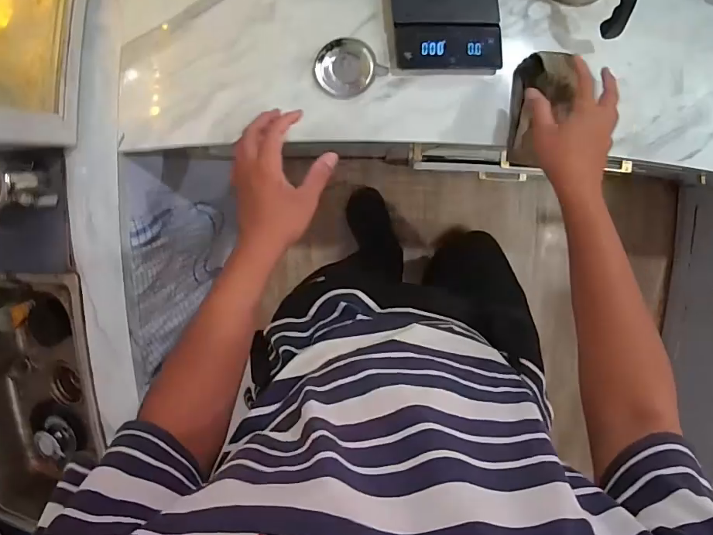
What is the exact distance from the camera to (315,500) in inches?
9.86

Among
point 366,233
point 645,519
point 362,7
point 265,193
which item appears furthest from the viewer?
point 366,233

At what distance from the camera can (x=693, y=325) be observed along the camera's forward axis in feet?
3.93

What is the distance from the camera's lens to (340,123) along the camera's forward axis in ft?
1.84

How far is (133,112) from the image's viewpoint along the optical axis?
1.844ft

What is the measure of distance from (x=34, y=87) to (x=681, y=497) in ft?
2.50

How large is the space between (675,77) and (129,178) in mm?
788

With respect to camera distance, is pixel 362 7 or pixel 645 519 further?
pixel 362 7

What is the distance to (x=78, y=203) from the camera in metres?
0.60

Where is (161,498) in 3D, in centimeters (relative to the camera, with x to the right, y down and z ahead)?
(-13.2, 15.6, 27.7)

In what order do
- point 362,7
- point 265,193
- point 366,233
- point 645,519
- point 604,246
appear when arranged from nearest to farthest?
point 645,519, point 604,246, point 265,193, point 362,7, point 366,233

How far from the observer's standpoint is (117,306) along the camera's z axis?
2.000 feet

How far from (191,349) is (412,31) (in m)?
0.43

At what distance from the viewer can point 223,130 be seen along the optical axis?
0.57 m

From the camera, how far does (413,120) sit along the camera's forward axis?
568mm

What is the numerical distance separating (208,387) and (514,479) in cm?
29.4

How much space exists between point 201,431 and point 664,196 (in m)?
1.55

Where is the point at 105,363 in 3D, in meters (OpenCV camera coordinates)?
(-0.372, 0.141, 0.628)

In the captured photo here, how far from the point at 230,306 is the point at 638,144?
21.59 inches

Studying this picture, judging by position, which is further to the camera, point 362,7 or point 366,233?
point 366,233

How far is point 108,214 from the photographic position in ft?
1.94

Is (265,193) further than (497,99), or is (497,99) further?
(497,99)

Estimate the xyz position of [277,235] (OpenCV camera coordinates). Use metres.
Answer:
(-0.079, -0.033, 0.474)
